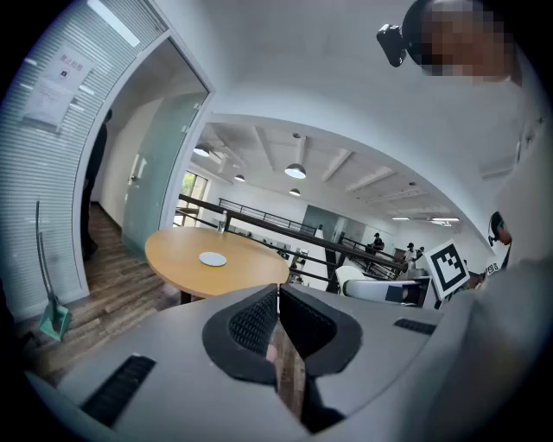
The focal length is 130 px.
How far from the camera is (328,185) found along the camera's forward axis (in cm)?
619.2

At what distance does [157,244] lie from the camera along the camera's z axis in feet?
1.909

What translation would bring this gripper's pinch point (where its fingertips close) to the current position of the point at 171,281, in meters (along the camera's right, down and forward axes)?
(-0.422, 0.191, 0.289)

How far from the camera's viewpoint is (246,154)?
558.1 centimetres

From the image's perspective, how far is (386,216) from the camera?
5945mm

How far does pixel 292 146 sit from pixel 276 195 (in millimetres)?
2579

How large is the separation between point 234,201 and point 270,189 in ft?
6.558

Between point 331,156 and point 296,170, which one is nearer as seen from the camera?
point 296,170

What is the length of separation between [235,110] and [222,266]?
179.0cm

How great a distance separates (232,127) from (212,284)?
187.51 inches

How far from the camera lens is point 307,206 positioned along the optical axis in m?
6.312

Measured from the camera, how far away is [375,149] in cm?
118.5

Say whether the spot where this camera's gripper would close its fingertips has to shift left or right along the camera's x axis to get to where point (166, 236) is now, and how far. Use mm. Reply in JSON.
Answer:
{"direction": "left", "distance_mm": 751}

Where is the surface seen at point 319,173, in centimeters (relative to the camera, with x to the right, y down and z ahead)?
(208.5, -233.0, 611.2)

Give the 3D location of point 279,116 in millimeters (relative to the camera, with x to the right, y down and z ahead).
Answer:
(25, -1199, 1270)

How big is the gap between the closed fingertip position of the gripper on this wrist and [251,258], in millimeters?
831

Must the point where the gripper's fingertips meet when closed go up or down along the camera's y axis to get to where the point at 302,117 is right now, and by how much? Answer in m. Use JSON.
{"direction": "up", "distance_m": 1.215}

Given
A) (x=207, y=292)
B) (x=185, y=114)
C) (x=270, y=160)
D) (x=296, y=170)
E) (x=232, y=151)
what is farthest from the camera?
(x=270, y=160)

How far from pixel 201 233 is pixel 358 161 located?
5011mm

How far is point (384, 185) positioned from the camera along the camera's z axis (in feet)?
14.109

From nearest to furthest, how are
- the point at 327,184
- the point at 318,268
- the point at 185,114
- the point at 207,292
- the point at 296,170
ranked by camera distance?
the point at 207,292 → the point at 185,114 → the point at 296,170 → the point at 318,268 → the point at 327,184

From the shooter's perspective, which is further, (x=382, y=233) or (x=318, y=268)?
(x=382, y=233)

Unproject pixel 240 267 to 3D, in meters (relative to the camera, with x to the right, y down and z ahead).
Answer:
(-0.212, 0.276, 0.715)

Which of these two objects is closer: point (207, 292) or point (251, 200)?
point (207, 292)

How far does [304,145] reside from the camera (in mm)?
3776

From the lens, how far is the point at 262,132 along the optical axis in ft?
12.287

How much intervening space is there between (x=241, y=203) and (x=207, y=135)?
3.513 meters
